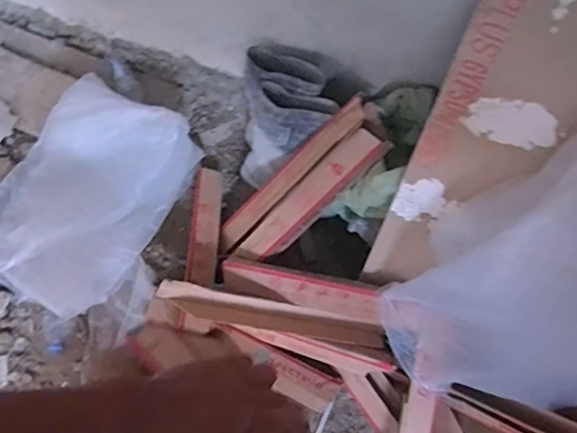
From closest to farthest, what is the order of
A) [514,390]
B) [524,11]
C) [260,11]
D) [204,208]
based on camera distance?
1. [524,11]
2. [514,390]
3. [260,11]
4. [204,208]

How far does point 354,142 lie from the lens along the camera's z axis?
3.626 feet

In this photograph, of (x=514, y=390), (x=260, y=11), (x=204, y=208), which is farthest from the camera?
(x=204, y=208)

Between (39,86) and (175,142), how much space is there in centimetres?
46.8

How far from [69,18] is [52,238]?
2.075 feet

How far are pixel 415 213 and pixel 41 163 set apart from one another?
2.990 feet

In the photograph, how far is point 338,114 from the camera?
1.13m

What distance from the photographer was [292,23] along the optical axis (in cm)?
113.4

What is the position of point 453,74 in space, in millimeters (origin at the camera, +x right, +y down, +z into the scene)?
(280, -242, 908)

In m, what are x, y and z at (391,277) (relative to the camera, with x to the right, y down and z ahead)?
(0.223, 0.133, 1.156)

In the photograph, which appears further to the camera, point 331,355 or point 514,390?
point 331,355

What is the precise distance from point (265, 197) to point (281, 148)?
118 mm

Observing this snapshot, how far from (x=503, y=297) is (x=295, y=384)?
52.8 cm

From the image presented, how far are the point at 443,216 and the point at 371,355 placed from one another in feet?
1.19

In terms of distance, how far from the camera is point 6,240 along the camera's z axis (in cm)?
124.9

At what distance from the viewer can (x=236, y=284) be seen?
1.22 meters

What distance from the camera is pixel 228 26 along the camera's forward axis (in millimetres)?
1292

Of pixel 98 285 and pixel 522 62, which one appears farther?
pixel 98 285

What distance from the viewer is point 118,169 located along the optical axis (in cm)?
127.3

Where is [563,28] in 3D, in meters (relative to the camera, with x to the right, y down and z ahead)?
(0.425, -0.290, 0.824)

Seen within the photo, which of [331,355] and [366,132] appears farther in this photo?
[331,355]

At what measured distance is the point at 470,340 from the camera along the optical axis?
1001 millimetres

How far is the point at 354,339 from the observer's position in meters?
1.20
